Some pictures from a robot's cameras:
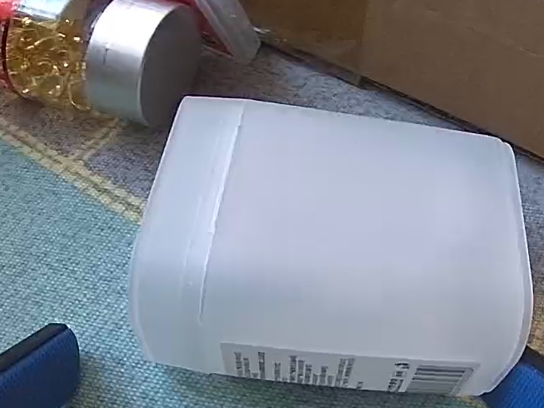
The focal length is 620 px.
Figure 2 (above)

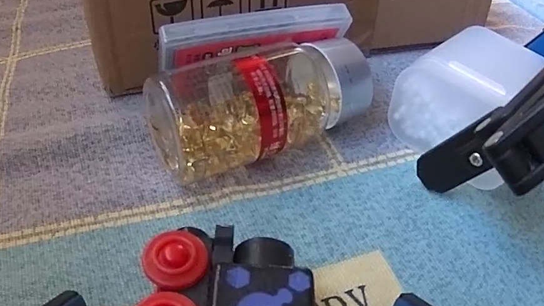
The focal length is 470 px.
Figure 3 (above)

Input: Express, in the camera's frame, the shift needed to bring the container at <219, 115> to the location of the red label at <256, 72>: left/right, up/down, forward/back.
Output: 1.4 cm to the right, 1.7 cm up, 0.6 cm forward
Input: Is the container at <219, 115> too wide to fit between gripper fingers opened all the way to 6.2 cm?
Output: no
